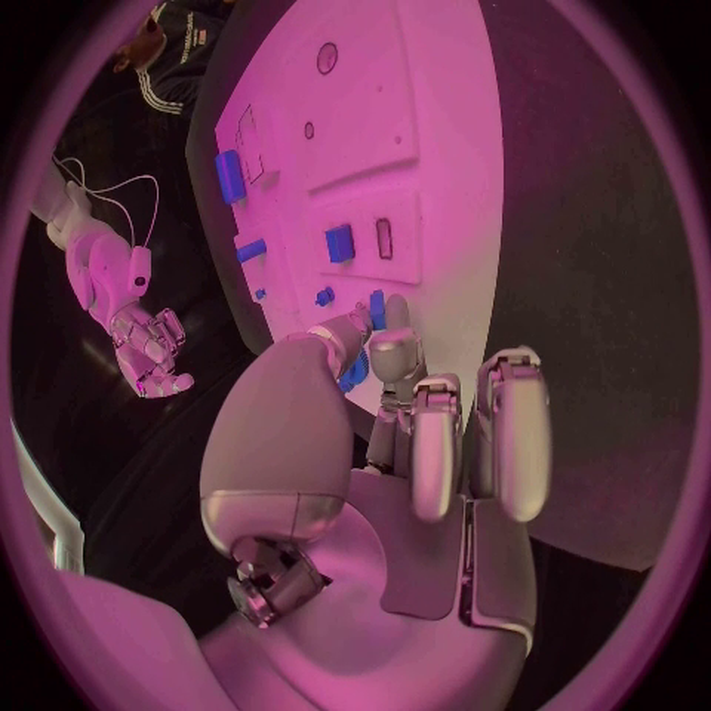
Question: Is it point <516, 228> or point <326, 246> that's farther from the camera?
A) point <516, 228>
B) point <326, 246>
Answer: B

Question: Is it the white plate near <445, 178> or point <385, 205> that's farther from the camera?
A) the white plate near <445, 178>
B) point <385, 205>
Answer: B

Question: Is it point <415, 174> or point <291, 279> that's farther from the camera?
A) point <415, 174>
B) point <291, 279>
Answer: B

Question: Is it point <365, 280> or point <335, 185> that's farther from the camera?
A) point <365, 280>
B) point <335, 185>
Answer: A

Question: What's the spatial distance between point <326, 246> and the white plate near <445, 178>?
A) 11.9 centimeters
B) 6.4 centimeters
Answer: A

Question: What's the length of the vector from point <415, 174> to point <335, 185>?
A) 7.3 centimeters
B) 4.1 centimeters
Answer: A

Question: What's the distance between point <516, 228> and point <365, 280>?
A) 7.1 centimeters
B) 3.9 centimeters
C) 23.7 centimeters
D) 12.9 centimeters
Answer: D

